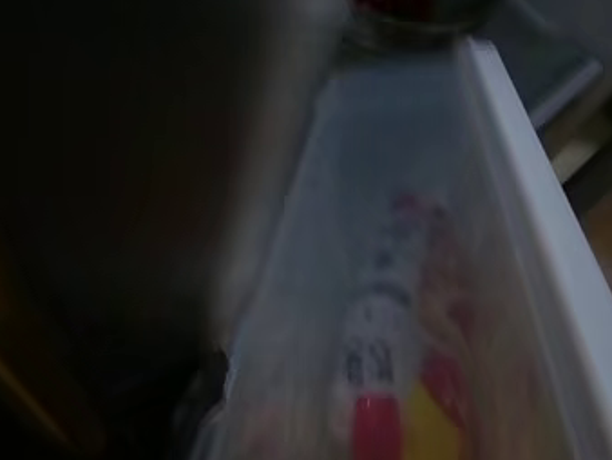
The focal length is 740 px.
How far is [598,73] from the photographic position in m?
0.593

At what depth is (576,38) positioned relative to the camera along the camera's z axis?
58.4cm

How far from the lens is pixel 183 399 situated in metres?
0.082

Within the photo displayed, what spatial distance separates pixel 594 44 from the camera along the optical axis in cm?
57.7

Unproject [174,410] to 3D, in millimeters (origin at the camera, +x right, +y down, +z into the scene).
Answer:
(-14, 20, 81)

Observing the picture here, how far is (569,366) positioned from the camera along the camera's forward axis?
71 millimetres

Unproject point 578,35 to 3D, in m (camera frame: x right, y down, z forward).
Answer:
(0.215, -0.153, 0.582)

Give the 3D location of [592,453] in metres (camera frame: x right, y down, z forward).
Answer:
(0.026, 0.020, 0.064)

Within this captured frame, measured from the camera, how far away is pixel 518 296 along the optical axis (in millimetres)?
87

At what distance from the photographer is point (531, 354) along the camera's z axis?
0.079 metres

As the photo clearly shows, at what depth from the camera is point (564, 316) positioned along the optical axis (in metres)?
0.076

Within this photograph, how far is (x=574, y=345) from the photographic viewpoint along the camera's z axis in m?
0.072
